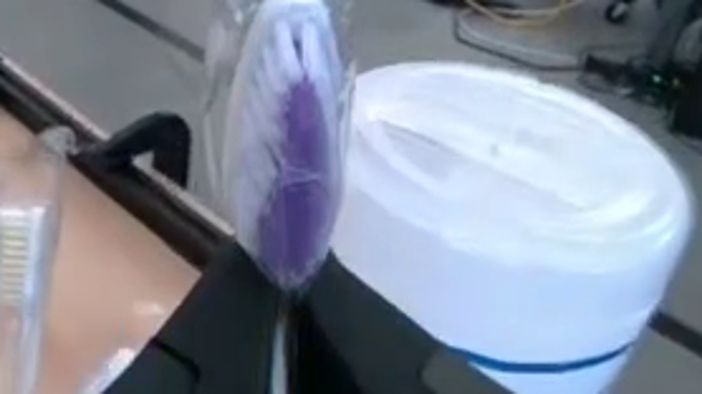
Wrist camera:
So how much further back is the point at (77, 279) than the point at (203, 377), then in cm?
39.6

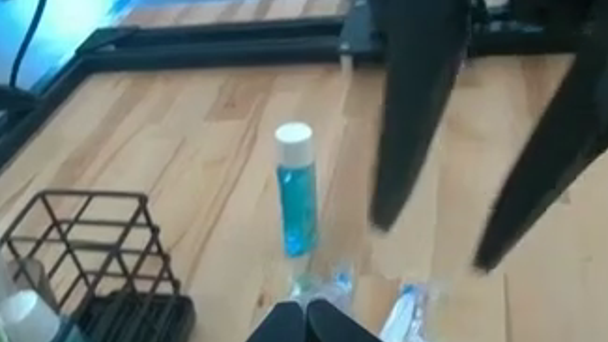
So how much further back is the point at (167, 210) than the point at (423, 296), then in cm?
10.2

